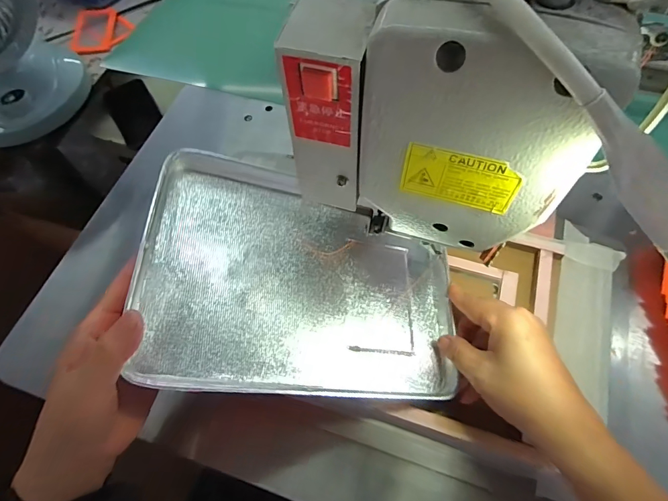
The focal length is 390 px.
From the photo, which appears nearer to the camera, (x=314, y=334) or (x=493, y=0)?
(x=493, y=0)

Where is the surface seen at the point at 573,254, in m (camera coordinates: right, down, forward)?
(0.238, 0.004, 0.389)

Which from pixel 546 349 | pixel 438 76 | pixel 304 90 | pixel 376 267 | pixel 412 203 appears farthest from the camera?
pixel 376 267

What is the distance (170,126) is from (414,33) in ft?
1.381

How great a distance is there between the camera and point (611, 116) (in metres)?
0.149

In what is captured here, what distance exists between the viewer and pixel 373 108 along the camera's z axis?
194 mm

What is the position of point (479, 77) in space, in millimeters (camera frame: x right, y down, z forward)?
(62, -74, 168)

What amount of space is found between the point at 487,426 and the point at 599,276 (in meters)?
0.188

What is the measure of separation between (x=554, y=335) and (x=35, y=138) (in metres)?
0.680

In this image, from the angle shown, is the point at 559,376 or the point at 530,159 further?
the point at 559,376

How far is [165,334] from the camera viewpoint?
0.274 meters

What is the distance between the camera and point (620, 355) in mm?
342

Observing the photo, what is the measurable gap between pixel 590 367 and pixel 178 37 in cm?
70.8

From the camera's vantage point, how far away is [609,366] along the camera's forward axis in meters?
0.339

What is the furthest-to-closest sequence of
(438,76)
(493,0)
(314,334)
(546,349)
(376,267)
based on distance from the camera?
(376,267), (314,334), (546,349), (438,76), (493,0)

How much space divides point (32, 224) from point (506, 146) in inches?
36.97

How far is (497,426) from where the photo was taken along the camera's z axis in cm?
30.8

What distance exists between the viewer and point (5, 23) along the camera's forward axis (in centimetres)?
47.5

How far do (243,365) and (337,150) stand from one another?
168 mm

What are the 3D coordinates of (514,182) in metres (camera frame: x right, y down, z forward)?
(0.093, -0.035, 0.201)

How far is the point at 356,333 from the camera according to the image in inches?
12.94

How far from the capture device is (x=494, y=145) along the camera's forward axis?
0.618 feet

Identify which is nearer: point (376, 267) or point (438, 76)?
point (438, 76)
